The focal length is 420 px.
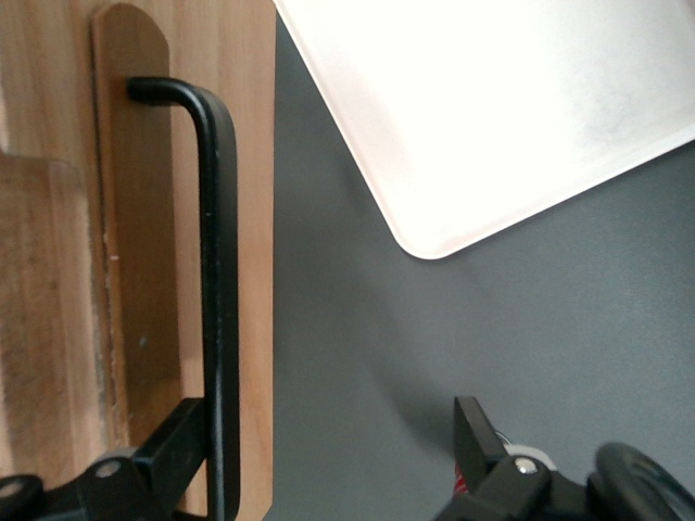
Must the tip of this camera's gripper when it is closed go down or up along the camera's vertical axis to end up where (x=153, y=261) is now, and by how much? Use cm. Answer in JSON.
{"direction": "up", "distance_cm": 5.3}

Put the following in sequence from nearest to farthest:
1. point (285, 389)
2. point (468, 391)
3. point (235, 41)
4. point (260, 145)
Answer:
point (235, 41), point (260, 145), point (468, 391), point (285, 389)

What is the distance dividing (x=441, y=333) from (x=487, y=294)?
56 millimetres

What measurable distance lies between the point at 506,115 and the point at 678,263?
6.98 inches

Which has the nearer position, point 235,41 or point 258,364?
point 235,41

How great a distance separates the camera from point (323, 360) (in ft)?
1.42

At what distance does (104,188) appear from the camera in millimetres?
129

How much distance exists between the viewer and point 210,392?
0.442 ft

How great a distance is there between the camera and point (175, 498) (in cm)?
11.7

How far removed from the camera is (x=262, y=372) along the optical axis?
0.750ft

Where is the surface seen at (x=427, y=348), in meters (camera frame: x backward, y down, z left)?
(-0.396, 0.083, -0.071)

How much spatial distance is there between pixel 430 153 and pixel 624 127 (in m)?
0.15

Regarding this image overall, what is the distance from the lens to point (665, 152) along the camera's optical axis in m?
0.31

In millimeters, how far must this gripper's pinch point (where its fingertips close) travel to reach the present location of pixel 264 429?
96

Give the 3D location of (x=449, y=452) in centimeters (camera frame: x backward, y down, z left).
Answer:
(-40.8, 18.8, -9.5)

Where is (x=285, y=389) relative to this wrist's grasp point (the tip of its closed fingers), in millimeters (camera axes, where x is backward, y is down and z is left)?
(-297, 86, 63)

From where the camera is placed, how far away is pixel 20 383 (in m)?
0.11

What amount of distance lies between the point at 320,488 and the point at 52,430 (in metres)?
0.40

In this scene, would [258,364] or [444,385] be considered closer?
[258,364]

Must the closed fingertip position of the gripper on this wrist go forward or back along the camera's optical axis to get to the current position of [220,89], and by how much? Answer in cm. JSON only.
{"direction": "forward", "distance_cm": 3.5}

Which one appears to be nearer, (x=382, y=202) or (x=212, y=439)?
(x=212, y=439)

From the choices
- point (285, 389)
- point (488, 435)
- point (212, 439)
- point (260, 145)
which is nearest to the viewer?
point (488, 435)

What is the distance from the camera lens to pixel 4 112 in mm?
102

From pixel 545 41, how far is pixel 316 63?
19.1cm

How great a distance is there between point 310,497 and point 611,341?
35.3 centimetres

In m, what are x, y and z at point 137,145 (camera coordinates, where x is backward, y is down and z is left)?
(-0.140, -0.039, 0.073)

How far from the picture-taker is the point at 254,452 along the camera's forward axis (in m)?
0.22
